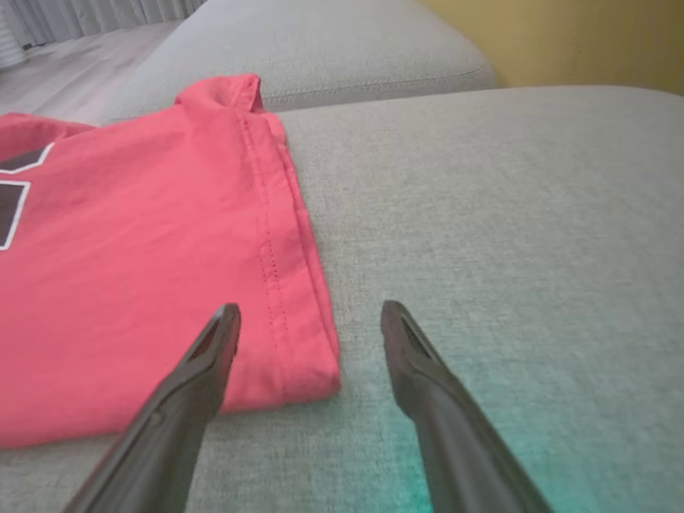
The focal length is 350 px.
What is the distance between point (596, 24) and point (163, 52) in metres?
0.594

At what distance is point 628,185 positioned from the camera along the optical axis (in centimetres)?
18.6

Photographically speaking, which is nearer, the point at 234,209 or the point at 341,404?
the point at 341,404

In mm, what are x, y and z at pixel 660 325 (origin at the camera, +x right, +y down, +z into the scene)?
(107, 23, 125)

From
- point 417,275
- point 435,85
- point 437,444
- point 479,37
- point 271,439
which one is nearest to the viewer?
point 437,444

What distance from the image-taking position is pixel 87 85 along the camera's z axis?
1.765 m

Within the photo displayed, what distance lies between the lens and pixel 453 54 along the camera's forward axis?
1.594 feet

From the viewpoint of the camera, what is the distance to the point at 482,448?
0.063 m

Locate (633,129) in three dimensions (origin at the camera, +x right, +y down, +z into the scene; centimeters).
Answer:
(18.3, -8.0, 24.0)

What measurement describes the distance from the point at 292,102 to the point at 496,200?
34.5 centimetres

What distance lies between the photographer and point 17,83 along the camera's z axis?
1989 mm

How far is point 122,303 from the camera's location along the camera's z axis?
0.130 meters

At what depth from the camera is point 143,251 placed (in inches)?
6.00

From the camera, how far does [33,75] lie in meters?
2.084

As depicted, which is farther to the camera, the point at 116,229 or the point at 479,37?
the point at 479,37

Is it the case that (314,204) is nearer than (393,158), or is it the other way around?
(314,204)

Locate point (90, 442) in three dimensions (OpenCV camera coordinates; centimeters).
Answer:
(-7.7, 5.7, 9.5)

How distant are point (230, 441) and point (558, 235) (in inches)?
5.94

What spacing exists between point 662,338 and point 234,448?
0.142 meters

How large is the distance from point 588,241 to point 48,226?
25.4 centimetres

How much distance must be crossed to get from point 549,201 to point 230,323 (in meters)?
0.158

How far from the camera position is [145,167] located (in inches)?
8.15

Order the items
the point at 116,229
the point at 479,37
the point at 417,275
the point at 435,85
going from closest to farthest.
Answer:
the point at 417,275, the point at 116,229, the point at 435,85, the point at 479,37
